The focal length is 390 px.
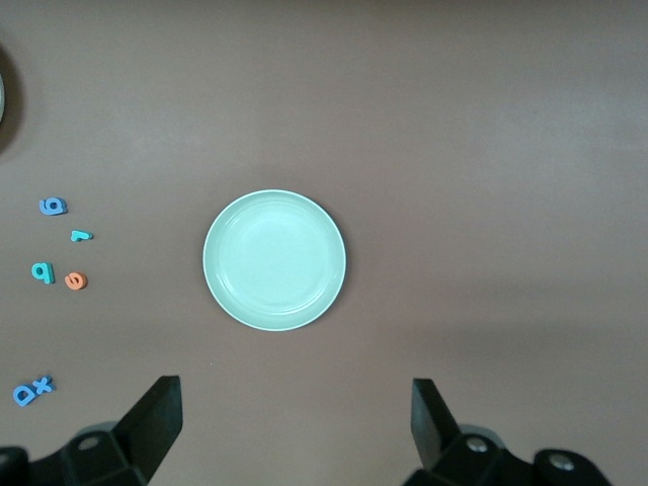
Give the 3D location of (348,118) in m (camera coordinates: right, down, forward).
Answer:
(0.031, -0.174, 0.542)

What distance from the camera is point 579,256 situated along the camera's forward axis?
1.827 ft

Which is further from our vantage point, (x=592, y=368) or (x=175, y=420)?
(x=592, y=368)

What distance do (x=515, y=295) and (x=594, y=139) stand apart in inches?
9.48

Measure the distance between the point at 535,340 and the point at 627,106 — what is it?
1.142 feet

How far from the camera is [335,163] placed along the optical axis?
21.68 inches

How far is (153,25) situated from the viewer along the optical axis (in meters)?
0.534

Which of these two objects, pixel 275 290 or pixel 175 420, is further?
pixel 275 290

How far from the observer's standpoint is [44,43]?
541 millimetres

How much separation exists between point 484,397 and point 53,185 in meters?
0.712

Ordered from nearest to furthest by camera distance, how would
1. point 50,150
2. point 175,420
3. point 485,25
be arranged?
point 175,420 < point 485,25 < point 50,150

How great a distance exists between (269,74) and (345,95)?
109 mm

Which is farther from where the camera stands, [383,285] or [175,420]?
[383,285]

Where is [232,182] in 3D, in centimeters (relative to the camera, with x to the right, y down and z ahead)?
(-13.4, -8.8, 55.8)

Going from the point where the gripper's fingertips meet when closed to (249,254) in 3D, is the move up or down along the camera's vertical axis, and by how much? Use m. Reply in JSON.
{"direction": "up", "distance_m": 0.045}

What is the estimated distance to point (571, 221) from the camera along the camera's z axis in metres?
0.551

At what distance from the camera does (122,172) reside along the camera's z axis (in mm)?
561

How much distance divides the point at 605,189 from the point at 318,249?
41.2 cm

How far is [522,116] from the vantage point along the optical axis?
53.5cm

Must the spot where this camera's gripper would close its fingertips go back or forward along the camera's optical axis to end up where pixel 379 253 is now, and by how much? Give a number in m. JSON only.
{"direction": "forward", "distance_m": 0.401}

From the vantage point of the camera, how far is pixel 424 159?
546mm

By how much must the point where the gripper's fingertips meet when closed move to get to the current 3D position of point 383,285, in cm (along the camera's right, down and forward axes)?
(9.3, -0.1, 40.7)

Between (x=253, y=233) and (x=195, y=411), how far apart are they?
0.297 m

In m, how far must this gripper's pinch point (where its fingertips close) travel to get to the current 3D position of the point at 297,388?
0.462

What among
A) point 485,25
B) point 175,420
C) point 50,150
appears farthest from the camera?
point 50,150

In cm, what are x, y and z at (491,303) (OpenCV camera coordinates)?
(24.1, 8.6, 57.0)

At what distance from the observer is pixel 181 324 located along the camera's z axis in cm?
58.8
